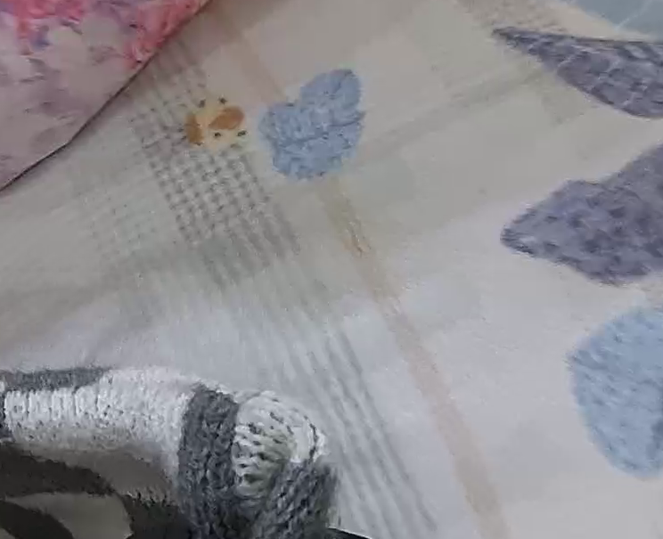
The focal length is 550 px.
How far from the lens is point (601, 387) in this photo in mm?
259

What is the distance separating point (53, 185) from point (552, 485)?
1.221 feet

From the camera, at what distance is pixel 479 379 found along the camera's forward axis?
10.65 inches

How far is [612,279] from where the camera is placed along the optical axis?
0.270m

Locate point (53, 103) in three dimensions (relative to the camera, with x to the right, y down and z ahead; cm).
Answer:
(-18.3, -12.0, 33.3)

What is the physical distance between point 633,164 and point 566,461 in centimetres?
16.9

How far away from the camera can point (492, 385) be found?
0.882 ft

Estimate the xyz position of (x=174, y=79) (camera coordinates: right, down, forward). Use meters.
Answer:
(-0.107, -0.139, 0.372)

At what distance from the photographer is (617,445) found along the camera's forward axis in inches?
9.92

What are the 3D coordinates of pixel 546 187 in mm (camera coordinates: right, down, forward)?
(120, -48, 292)

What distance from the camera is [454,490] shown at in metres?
0.258

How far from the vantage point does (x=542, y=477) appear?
0.253 m

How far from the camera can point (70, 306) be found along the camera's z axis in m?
0.338

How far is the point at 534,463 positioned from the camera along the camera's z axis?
0.256 meters

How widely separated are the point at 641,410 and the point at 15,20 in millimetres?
428
